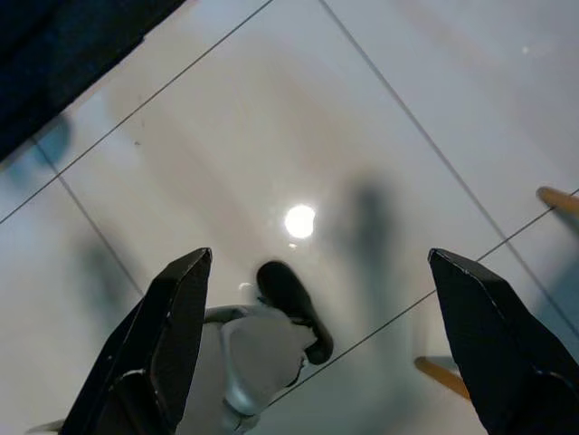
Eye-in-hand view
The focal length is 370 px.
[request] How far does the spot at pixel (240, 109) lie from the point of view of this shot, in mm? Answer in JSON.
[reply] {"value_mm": 617}
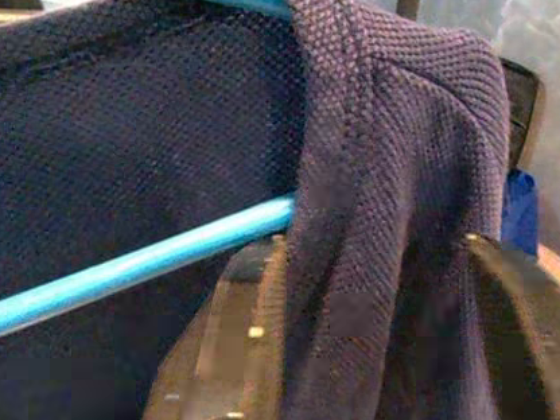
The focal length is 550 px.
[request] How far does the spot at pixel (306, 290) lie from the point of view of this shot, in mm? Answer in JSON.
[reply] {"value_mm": 100}
